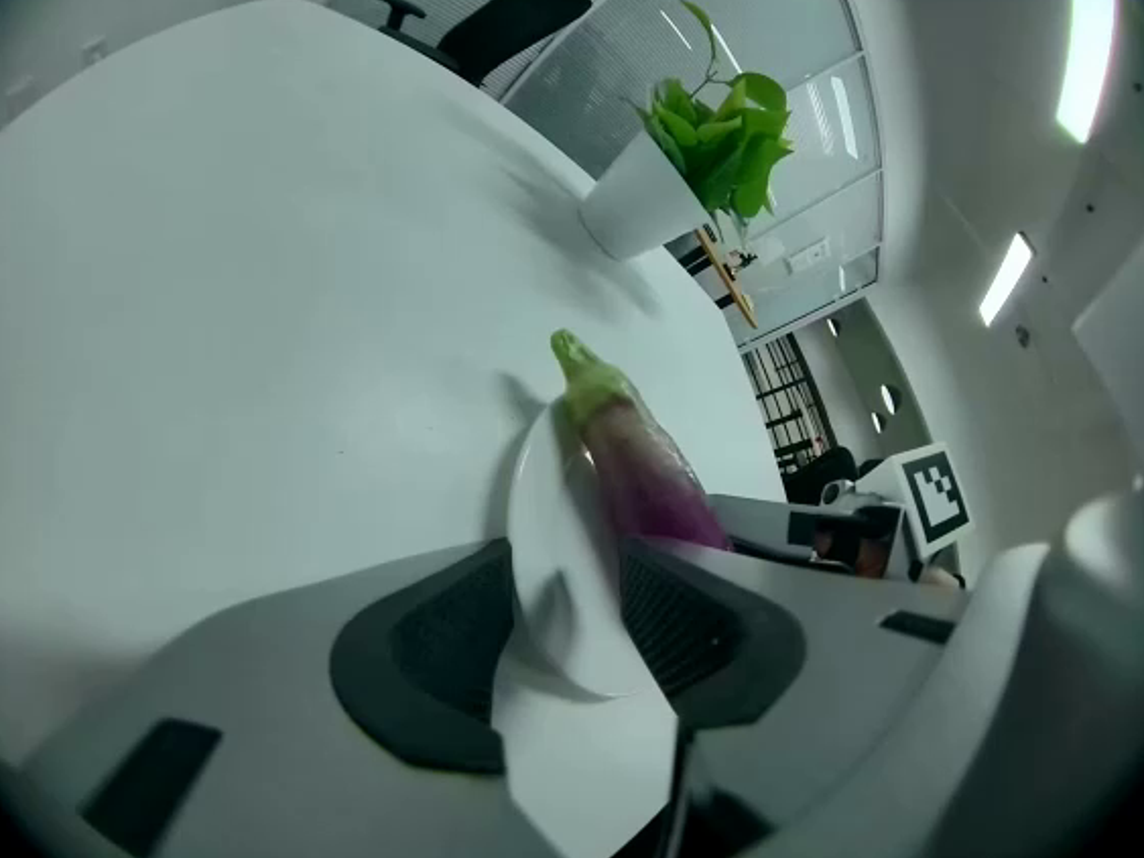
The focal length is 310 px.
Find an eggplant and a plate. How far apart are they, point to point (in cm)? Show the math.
Eggplant: at (651, 491), depth ~ 11.5 cm
Plate: at (565, 549), depth ~ 11.6 cm
Difference in the image plane ~ 4.2 cm
Depth difference = 11.6 - 11.5 = 0.1 cm
Distance = sqrt(difference in the image plane**2 + depth difference**2) = sqrt(4.2**2 + 0.1**2) = 4.2 cm
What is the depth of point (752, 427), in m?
0.465
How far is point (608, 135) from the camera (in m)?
1.532
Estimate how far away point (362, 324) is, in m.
0.098
